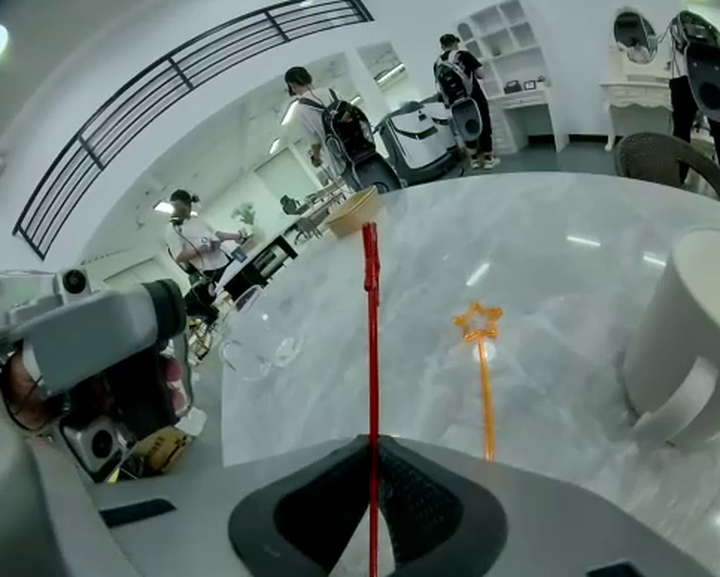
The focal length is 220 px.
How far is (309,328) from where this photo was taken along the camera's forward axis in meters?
0.343

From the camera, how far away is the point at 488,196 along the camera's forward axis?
0.358m

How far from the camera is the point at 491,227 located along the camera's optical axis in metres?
0.286

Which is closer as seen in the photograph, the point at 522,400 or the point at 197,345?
the point at 522,400

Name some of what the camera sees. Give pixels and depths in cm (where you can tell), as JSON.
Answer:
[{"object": "clear glass", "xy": [266, 339]}, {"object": "orange star stick", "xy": [480, 336], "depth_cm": 17.6}, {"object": "white cup", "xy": [713, 336]}, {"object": "red star stick", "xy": [371, 345]}]

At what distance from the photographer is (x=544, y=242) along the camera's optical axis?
0.697ft

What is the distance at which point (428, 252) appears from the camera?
319 millimetres

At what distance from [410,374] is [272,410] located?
184mm

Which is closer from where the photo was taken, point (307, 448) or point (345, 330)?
point (307, 448)

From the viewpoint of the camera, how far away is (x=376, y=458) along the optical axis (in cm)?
8.5

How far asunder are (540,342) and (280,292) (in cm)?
53.4

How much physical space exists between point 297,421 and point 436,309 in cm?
19.3

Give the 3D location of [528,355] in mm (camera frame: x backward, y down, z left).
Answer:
(-140, 47, -128)

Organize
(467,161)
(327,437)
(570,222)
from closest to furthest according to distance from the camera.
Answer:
(327,437), (570,222), (467,161)

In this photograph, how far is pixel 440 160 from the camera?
292.6cm

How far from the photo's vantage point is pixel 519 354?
145mm

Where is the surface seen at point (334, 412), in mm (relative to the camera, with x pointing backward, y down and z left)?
(-198, 120, 26)

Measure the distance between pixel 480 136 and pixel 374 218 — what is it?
3112 millimetres
